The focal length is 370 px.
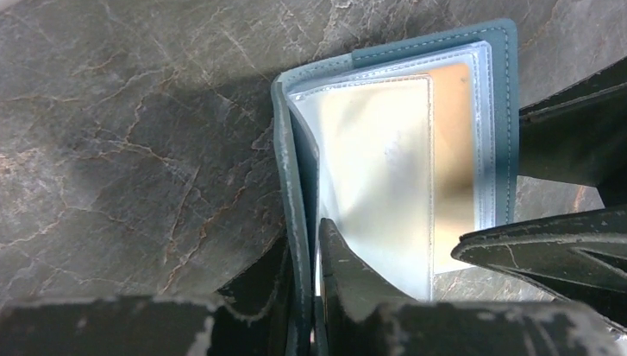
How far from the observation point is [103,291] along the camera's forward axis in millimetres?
122

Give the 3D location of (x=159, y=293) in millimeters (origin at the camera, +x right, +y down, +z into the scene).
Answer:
(-55, 41, 132)

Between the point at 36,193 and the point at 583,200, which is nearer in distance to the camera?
the point at 36,193

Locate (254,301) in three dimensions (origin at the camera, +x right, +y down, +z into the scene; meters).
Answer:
(-0.011, 0.024, 0.071)

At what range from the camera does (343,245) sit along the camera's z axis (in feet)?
0.36

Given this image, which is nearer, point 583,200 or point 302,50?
point 302,50

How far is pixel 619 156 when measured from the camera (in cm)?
15.5

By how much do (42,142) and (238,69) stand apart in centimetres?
6.1

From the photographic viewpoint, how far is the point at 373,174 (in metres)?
0.14

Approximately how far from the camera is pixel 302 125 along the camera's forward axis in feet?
0.41

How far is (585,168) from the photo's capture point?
0.16m

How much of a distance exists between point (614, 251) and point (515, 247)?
2.8cm

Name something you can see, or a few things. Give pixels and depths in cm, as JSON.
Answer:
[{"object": "tan-gold credit card", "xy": [450, 144], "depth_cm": 14.1}]

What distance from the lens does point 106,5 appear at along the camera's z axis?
0.337 feet

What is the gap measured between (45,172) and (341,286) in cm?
9.0

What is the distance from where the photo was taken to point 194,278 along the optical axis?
137mm

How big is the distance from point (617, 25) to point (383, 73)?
20.8cm
